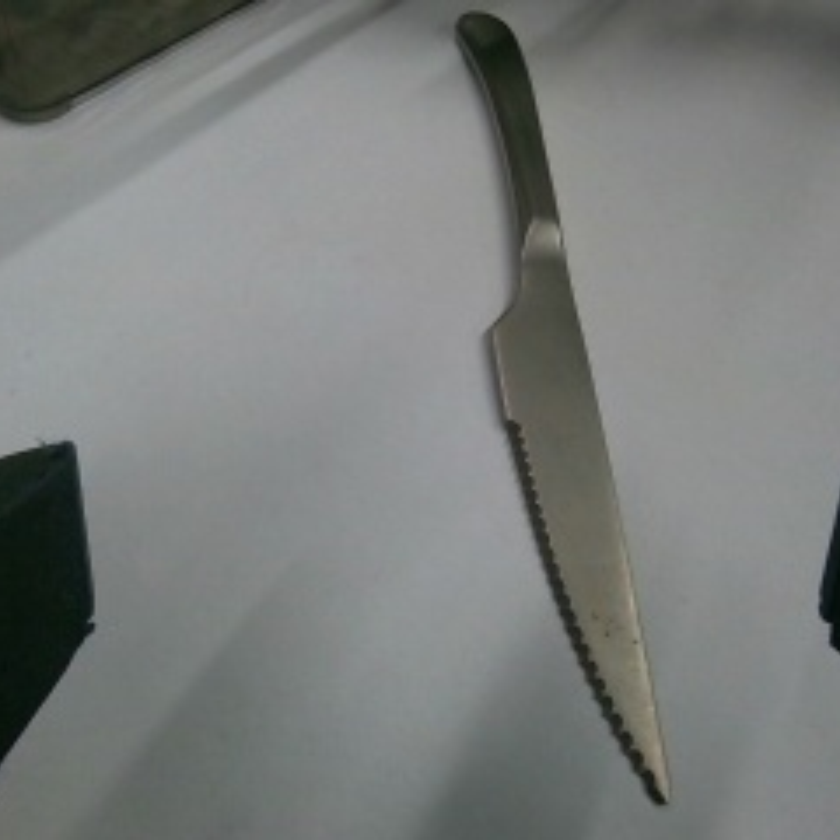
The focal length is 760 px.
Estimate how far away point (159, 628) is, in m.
0.125
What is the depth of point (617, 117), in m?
0.234
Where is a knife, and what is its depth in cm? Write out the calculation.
Position in the image: (558, 421)
Edge pixels: (502, 421), (598, 401)
Size in pixels = √((598 − 502)² + (421 − 401)²) = 98 px
Actual size ≈ 2.2 cm
Depth = focal length × actual size / size in pixels = 760 × 2.2 / 98 = 17.1 cm
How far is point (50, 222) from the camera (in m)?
0.175
